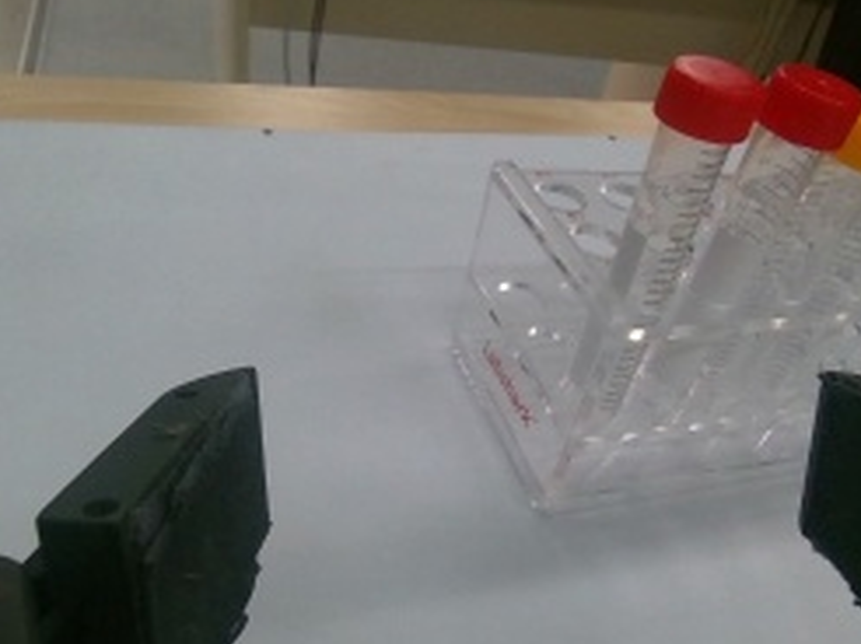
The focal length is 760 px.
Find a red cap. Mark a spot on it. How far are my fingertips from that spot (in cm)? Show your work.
Where the fingertips would meet: at (526, 419), depth ≈ 11.2 cm
Red cap: at (708, 99), depth ≈ 15.3 cm
Ahead = object depth − fingertip depth = 15.3 − 11.2 = 4.1 cm
Right of the fingertips ≈ 4.1 cm
Down from the fingertips ≈ -6.4 cm
Total distance = √(ahead² + right² + down²) = √(4.1² + 4.1² + (-6.4)²) = 8.6 cm
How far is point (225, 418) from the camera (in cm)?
8.3
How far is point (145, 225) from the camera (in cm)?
29.8
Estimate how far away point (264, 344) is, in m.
0.263
